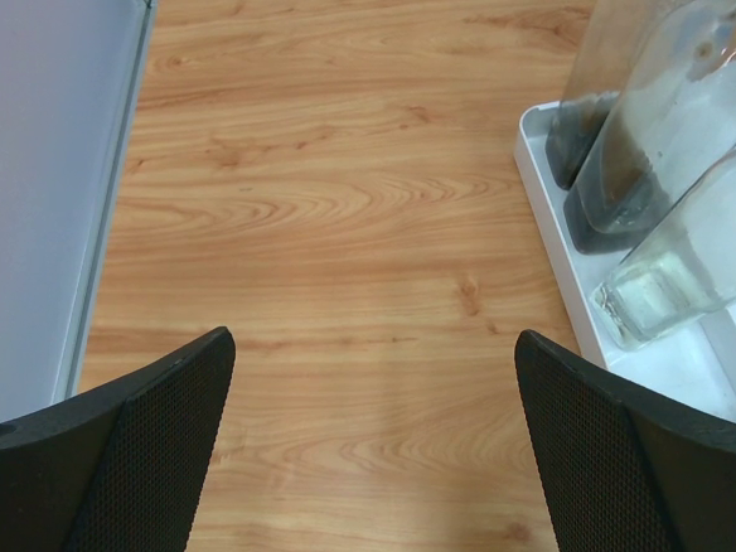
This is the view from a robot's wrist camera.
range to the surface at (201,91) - 498 mm
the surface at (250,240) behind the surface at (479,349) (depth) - 59 mm
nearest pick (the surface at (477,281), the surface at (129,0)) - the surface at (477,281)
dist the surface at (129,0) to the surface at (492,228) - 522 mm
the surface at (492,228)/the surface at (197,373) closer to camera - the surface at (197,373)
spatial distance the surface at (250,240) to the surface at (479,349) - 215 mm
